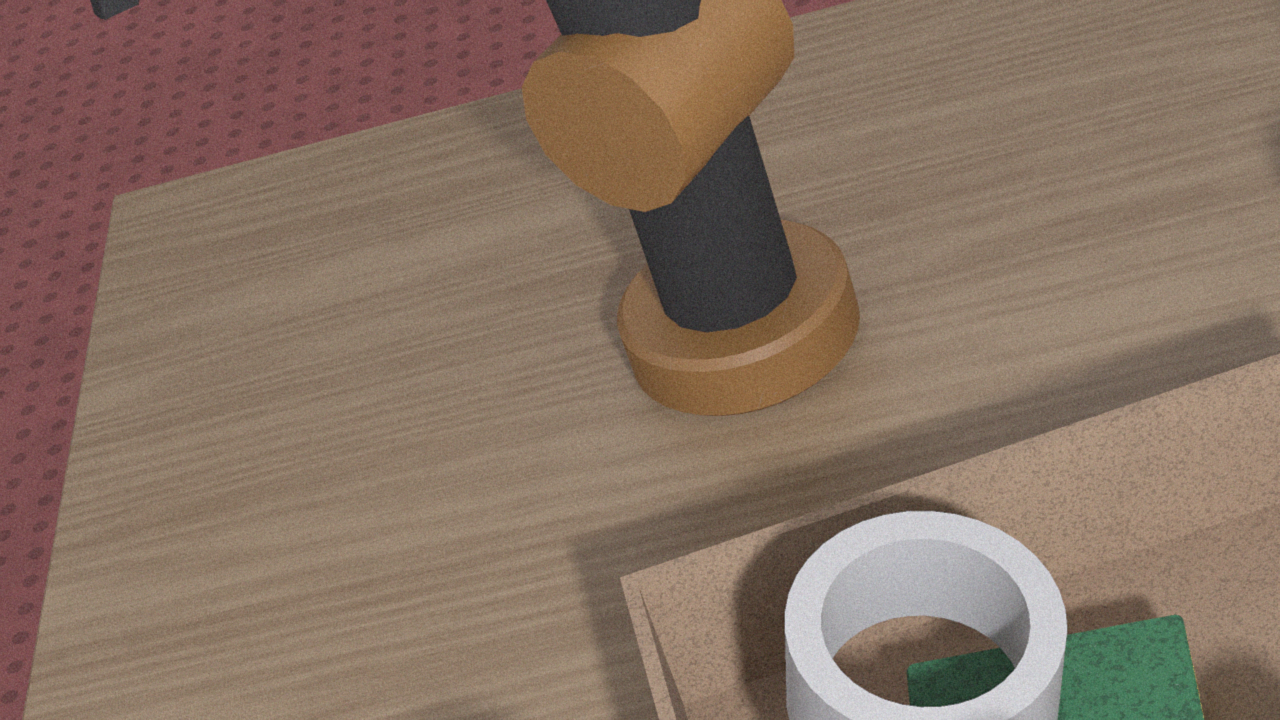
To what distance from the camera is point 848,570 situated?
1041 mm

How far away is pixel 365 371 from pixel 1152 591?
17.74 inches

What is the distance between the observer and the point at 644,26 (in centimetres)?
120.2

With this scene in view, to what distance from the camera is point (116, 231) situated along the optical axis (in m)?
1.58

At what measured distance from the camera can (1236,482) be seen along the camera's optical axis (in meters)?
1.15

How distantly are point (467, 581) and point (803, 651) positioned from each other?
29.0 cm

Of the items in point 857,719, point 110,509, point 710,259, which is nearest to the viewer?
point 857,719

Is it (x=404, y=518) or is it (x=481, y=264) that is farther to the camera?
(x=481, y=264)

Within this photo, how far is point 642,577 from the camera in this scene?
1.12 m

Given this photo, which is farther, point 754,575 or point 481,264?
point 481,264

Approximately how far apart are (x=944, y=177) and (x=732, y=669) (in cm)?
35.1

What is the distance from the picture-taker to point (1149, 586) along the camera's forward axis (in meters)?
1.14

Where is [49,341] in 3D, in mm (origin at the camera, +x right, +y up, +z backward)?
(-637, 20, -3019)

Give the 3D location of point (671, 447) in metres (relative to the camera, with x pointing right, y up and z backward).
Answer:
(0.015, -0.041, -1.301)

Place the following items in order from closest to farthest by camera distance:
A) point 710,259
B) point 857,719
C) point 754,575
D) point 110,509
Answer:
point 857,719, point 754,575, point 710,259, point 110,509

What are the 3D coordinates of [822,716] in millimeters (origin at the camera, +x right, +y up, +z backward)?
(66, -128, -1006)

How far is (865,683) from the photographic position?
3.753 feet

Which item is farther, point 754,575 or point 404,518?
point 404,518

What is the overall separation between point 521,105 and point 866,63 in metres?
0.20

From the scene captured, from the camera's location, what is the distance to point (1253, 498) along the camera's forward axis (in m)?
1.16

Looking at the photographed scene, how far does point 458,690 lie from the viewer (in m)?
1.21

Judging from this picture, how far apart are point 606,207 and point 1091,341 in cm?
30.2

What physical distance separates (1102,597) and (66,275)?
214.3 centimetres
